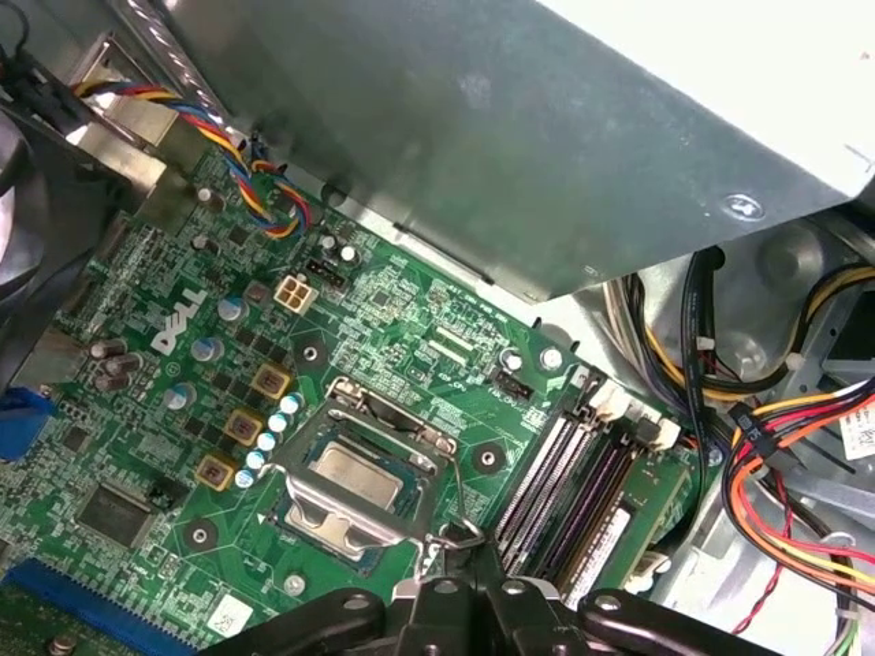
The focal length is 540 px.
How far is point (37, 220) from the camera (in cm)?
13.1
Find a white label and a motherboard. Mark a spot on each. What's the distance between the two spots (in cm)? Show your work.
White label: at (233, 614), depth ≈ 19.1 cm
Motherboard: at (250, 379), depth ≈ 19.5 cm
Difference across the image ≈ 8.4 cm
Depth difference = 19.5 - 19.1 = 0.4 cm
Straight-line distance = √(difference across the image² + depth difference²) = √(8.4² + 0.4²) = 8.4 cm
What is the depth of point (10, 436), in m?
0.18
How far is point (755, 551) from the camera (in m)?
0.22
